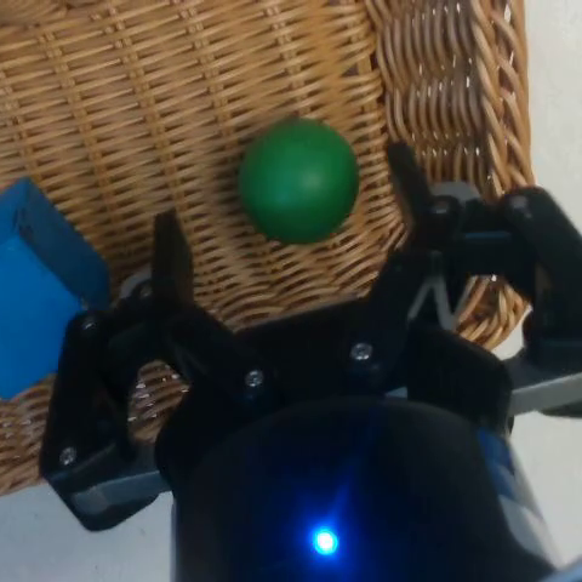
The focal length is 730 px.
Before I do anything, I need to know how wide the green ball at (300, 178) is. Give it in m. ~0.043 m
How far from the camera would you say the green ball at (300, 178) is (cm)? ~25.3 cm
